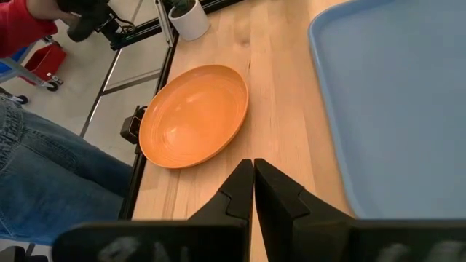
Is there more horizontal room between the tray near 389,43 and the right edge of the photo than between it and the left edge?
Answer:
No
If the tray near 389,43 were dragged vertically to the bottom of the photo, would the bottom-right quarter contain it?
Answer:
Yes
